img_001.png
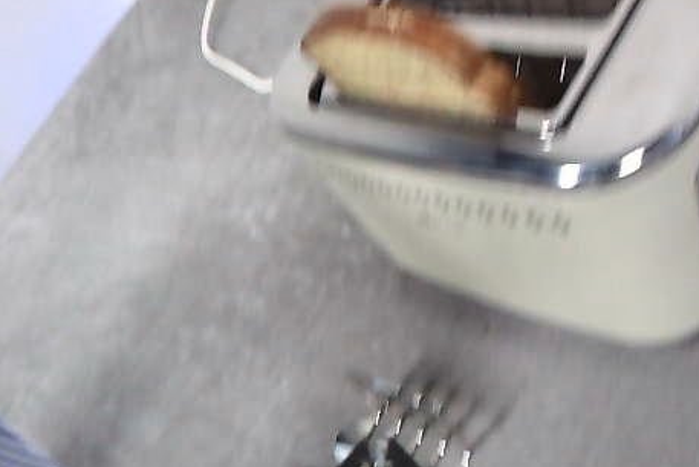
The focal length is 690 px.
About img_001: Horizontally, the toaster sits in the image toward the right.
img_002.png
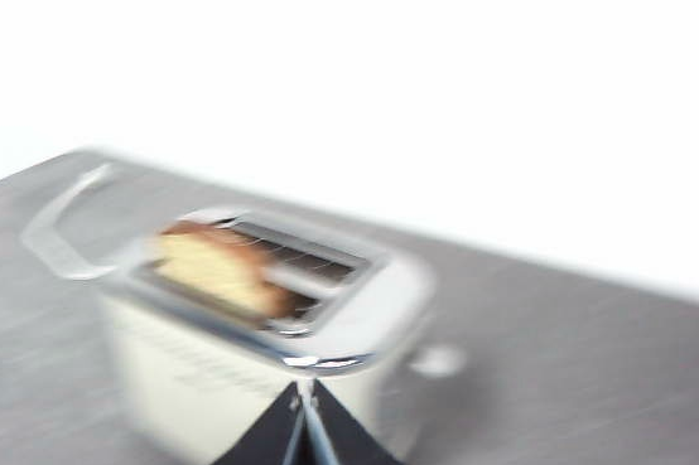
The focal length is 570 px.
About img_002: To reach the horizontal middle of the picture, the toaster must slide right.
